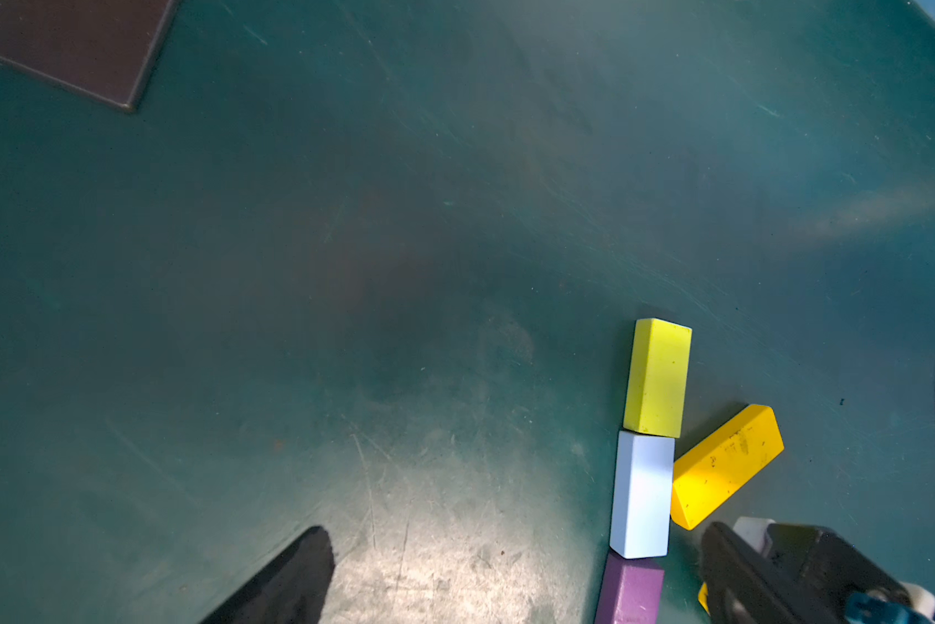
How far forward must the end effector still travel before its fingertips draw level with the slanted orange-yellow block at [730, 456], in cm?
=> 10.2cm.
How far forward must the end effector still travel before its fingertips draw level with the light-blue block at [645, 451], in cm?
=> 8.4cm.
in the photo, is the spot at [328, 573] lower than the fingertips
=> Yes.
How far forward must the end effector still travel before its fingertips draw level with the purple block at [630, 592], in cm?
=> 4.8cm.
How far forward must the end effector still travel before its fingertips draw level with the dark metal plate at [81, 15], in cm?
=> 10.4cm.
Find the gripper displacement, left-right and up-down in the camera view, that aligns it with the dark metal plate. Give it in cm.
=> Left 15.7cm and up 11.7cm.
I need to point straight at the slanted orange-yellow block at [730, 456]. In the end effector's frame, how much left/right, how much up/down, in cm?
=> Right 13.0cm and down 8.6cm.
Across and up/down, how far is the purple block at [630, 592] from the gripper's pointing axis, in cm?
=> Right 5.9cm and down 11.9cm.
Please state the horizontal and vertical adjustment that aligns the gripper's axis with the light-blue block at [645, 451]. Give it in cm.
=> Right 6.9cm and down 6.4cm.
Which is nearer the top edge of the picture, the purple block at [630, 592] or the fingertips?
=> The fingertips.
